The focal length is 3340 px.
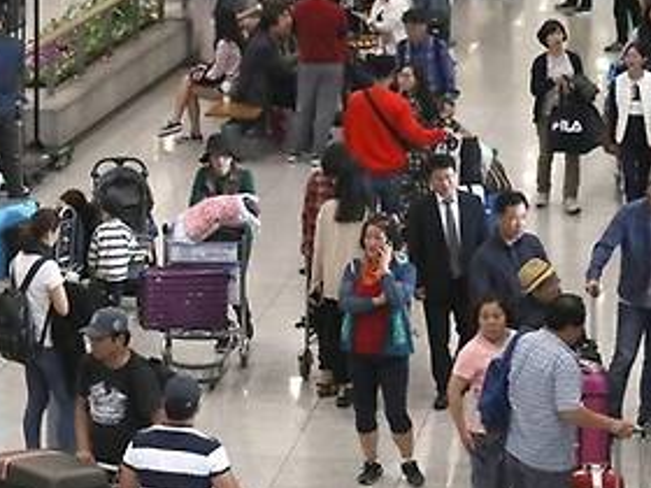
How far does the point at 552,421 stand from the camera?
1472 centimetres

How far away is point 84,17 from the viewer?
1024 inches

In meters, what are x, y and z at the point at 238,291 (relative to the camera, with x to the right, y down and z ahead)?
(-0.50, 0.27, 19.09)

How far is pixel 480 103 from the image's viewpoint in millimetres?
26728

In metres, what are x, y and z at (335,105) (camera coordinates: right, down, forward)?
(0.08, -1.01, 24.30)

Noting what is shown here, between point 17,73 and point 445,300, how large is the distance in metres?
4.96

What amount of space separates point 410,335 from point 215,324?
2.22 metres

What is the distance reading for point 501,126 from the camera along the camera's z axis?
84.4ft

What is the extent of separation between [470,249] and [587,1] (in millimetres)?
13156

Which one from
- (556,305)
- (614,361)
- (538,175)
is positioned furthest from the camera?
(538,175)

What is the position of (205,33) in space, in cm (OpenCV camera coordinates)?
(-101, -177, 2801)

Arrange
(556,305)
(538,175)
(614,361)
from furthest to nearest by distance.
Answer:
(538,175)
(614,361)
(556,305)

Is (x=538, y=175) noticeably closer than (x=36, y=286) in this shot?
No

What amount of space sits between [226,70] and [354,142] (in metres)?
4.89

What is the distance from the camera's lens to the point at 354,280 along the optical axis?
54.4 feet

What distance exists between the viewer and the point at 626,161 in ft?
73.2

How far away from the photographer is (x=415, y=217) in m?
18.0

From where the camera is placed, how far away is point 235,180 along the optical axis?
19.5 meters

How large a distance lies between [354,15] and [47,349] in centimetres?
1026

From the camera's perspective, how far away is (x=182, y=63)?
2809cm

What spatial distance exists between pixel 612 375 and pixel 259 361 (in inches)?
102

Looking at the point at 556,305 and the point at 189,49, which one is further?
the point at 189,49

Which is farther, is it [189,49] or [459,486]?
[189,49]
